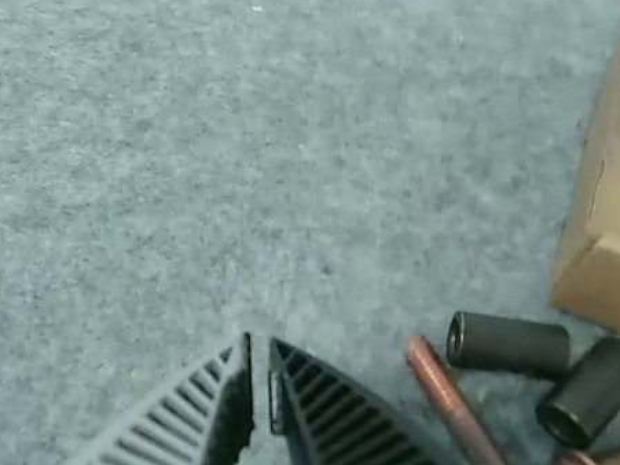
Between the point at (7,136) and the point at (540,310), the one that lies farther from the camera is the point at (7,136).
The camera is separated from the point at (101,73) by 27 cm.
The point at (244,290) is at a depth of 21 cm.
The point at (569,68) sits 28 cm from the camera.
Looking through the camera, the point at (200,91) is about 26 cm away.
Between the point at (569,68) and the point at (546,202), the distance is 8 cm.
